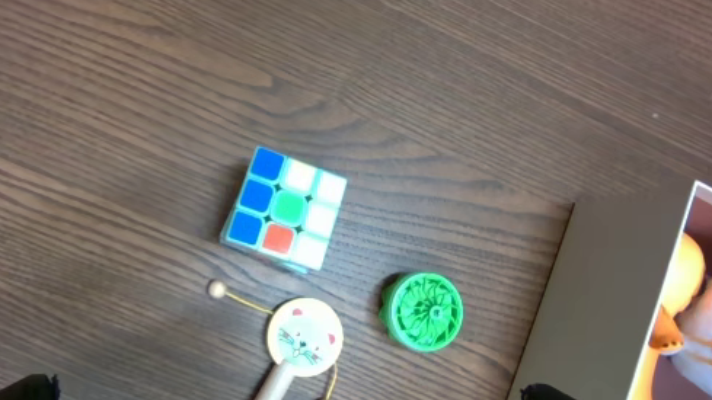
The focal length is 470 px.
Question: The green round disc at pixel (422, 312) wider than 0.03 m?
Answer: yes

Question: The green round disc at pixel (422, 312) is the target. Which way does the coloured puzzle cube at pixel (284, 205) have to move in the image to reach it, right or left?
Answer: right

Question: quick one: in the image, would the green round disc at pixel (422, 312) go down or up to get to the coloured puzzle cube at pixel (284, 205)?
Answer: up

